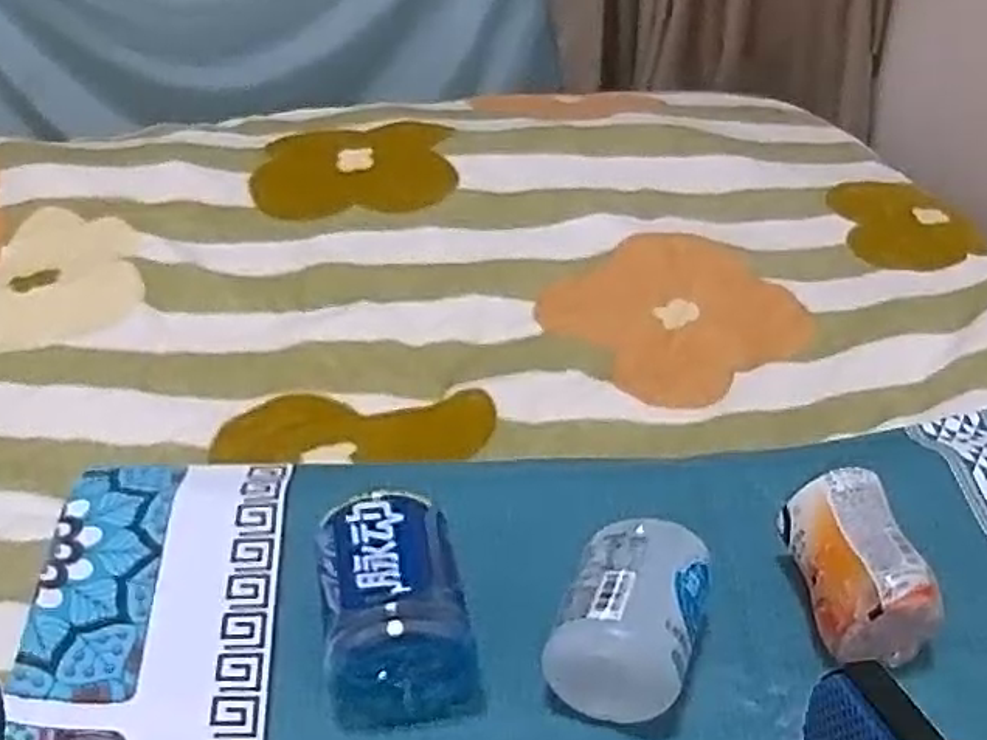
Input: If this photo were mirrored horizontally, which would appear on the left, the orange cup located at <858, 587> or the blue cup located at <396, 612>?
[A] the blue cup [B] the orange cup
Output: B
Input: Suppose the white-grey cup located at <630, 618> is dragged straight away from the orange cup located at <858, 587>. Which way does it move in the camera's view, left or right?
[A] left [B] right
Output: A
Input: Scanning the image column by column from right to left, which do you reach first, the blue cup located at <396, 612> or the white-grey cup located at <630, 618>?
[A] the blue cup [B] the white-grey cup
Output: B
